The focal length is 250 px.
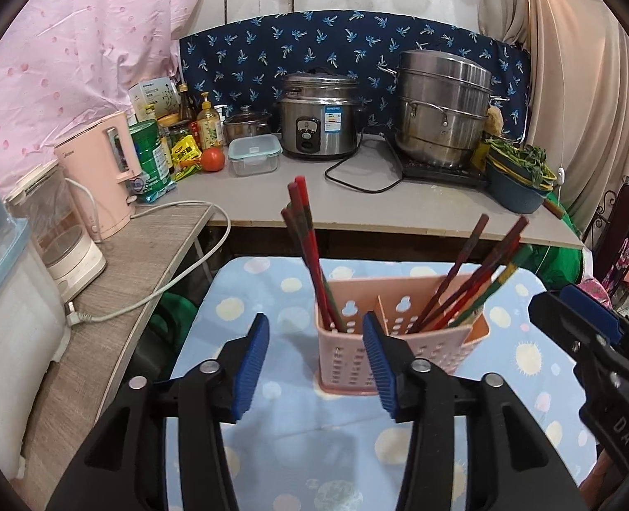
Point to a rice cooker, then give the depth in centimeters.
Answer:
(320, 115), 61.7 centimeters

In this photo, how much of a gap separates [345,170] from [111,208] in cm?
60.1

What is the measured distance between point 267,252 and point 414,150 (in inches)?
19.40

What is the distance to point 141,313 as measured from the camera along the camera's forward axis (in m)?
0.288

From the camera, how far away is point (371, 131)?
0.946 m

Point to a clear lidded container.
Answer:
(254, 155)

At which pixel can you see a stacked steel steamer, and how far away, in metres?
[442,107], 0.487 metres

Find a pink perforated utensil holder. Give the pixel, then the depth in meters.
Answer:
[429, 346], 0.199 meters

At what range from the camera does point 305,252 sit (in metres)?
0.190

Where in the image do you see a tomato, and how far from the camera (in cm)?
(212, 160), 66.3 cm

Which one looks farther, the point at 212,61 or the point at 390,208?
the point at 212,61

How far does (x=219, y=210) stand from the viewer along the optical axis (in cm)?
52.5

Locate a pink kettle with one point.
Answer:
(101, 173)

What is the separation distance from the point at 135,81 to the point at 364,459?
1146 millimetres

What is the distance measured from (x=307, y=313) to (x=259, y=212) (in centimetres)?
24.7

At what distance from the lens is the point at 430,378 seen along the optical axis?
0.223 ft

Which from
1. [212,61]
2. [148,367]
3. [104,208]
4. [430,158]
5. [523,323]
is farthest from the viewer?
[212,61]

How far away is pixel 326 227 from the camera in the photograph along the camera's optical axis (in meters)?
0.495

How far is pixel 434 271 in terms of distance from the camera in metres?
0.429

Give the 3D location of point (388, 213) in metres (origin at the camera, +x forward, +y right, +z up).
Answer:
(0.518, 0.156, 0.089)

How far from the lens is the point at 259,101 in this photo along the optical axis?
87.5 centimetres

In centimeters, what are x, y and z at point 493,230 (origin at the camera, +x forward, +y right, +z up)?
(48.1, 41.4, 5.6)
